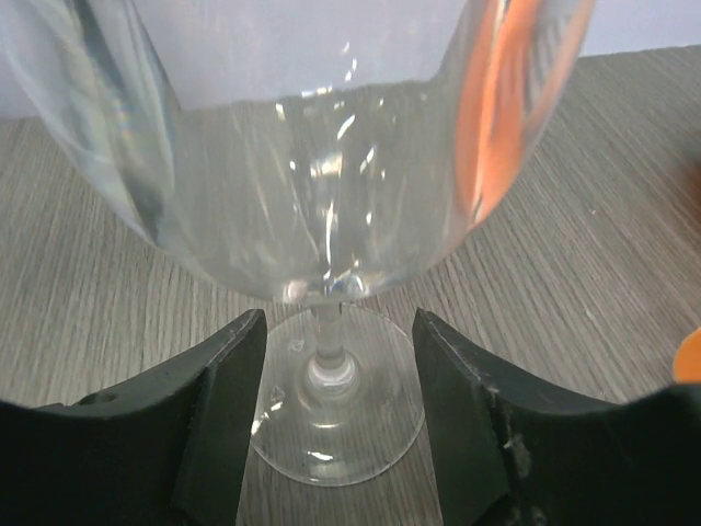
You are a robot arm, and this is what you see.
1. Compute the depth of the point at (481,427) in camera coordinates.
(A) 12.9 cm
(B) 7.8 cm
B
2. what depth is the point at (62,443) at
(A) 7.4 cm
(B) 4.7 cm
B
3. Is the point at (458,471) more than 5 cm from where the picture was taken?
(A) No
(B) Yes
B
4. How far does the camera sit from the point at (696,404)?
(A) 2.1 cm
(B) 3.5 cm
B
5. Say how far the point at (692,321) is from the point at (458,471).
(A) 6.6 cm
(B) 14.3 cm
B
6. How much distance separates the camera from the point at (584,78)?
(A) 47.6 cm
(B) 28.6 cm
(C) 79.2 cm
B
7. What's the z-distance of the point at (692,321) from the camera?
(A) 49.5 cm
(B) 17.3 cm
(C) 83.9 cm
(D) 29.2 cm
B
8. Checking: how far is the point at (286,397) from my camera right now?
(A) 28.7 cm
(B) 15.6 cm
B
